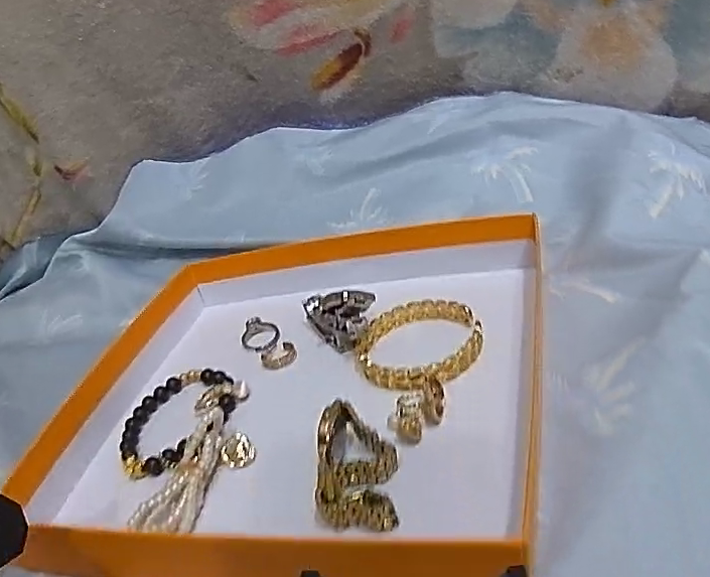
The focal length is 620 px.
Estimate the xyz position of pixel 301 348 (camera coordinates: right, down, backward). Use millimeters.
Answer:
(-26, 29, -305)

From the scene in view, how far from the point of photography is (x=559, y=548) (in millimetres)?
163

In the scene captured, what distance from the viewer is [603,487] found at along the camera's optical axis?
0.178 meters

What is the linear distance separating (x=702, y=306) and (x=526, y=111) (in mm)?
186

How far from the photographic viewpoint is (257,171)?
434mm

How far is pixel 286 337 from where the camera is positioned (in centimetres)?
32.0

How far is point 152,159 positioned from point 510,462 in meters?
0.417

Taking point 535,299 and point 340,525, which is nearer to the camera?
point 340,525

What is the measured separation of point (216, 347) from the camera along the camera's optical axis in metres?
0.332

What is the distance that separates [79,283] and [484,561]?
1.334 ft

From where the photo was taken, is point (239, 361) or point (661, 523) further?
point (239, 361)

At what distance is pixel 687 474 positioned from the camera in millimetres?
172

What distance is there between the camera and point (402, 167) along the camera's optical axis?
1.268ft

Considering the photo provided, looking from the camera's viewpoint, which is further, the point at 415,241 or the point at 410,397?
the point at 415,241

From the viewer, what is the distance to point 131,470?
24.7 cm

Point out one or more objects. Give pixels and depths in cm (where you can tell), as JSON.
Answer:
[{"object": "silver watch", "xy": [337, 314], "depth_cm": 28.7}, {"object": "gold watch", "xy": [352, 480], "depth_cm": 20.4}, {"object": "gold chain bracelet", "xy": [418, 349]}, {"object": "black bead bracelet", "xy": [151, 425]}, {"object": "pearl strand", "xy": [181, 500]}, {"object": "orange tray", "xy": [247, 561], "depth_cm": 16.6}]

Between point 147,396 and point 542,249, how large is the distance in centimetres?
20.2

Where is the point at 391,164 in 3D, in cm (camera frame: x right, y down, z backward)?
(2.2, -7.9, -39.1)
